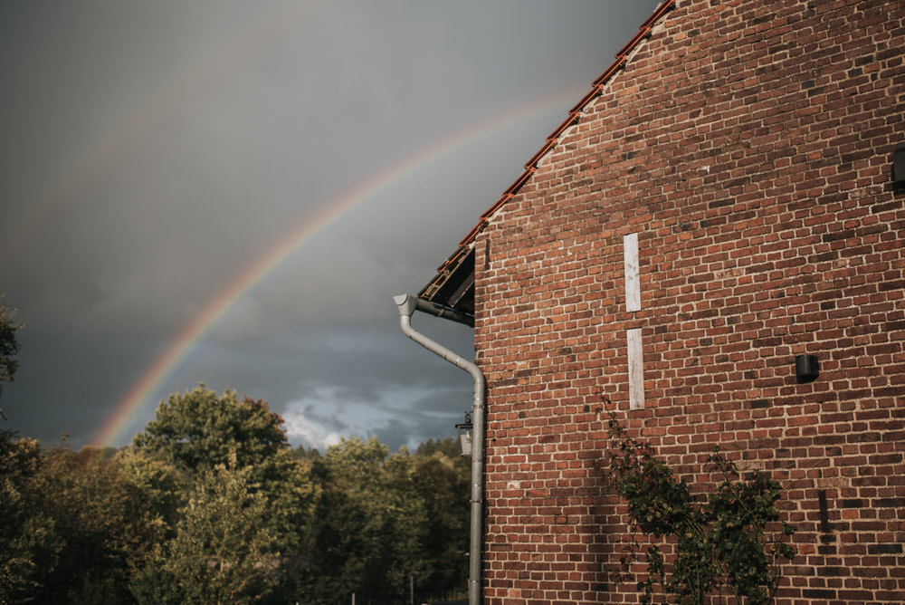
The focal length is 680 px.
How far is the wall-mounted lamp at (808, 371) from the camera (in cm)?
657.4
